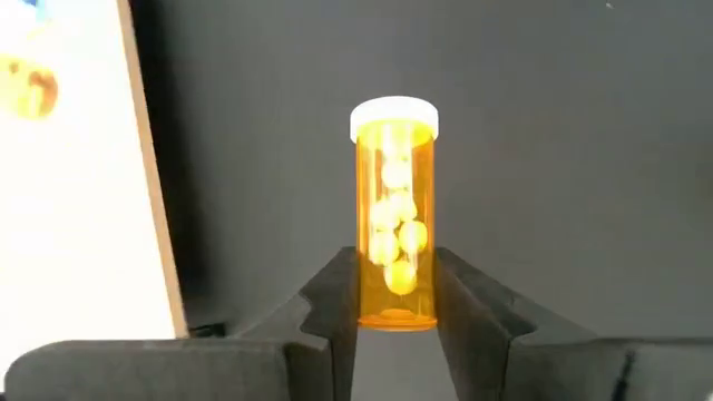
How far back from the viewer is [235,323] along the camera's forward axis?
250 mm

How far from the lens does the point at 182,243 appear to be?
262mm

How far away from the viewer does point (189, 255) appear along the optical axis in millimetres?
260

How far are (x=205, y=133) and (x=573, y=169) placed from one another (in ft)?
0.799

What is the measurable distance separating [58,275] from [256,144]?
15.3cm

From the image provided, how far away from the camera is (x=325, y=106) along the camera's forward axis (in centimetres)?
24.2

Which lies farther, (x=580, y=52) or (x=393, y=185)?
(x=580, y=52)

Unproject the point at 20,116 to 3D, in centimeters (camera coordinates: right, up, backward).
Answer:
(-23.0, 6.0, -24.3)

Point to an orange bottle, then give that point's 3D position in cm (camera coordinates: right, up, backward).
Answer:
(396,212), at (1.0, -0.2, -9.5)

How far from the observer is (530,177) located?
0.693 ft

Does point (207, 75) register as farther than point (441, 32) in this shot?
Yes

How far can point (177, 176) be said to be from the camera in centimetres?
26.6

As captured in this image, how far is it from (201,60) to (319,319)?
26.2cm

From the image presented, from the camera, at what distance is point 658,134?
0.646 feet

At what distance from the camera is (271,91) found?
251mm

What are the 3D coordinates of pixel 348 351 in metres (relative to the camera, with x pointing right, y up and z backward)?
(-0.002, -0.032, -0.079)

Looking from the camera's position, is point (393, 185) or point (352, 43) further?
point (352, 43)

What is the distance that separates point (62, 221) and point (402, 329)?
24.9cm
